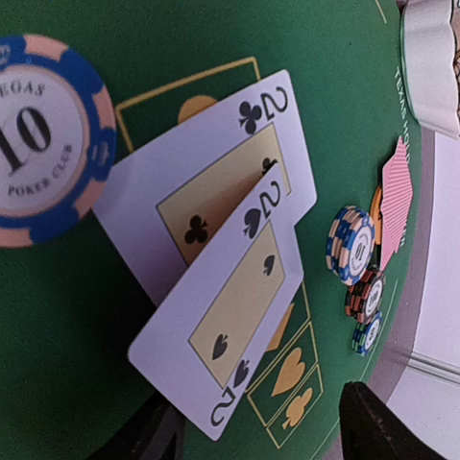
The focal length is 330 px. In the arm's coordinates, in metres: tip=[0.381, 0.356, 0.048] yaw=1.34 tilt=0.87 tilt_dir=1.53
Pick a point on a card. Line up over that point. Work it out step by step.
Card: pixel (200, 349)
Going straight down, the gripper lands at: (220, 375)
Error right in the picture ≈ -0.007 m
Error up in the picture ≈ 0.015 m
Picture right, in the arm's axes = (cos(yaw), sin(yaw)) = (cos(1.34), sin(1.34)) = (0.229, 0.973)
Picture up, in the arm's axes = (-sin(yaw), cos(yaw)) = (-0.973, 0.229)
Move = error right · picture right + error up · picture up = -0.007 · (0.229, 0.973) + 0.015 · (-0.973, 0.229) = (-0.016, -0.003) m
Target = tip + move = (0.381, 0.356) + (-0.016, -0.003) = (0.365, 0.353) m
Distance to move = √((-0.016)² + (-0.003)²) = 0.016 m
Lined up already (within 0.02 m)? 0.016 < 0.02, so yes
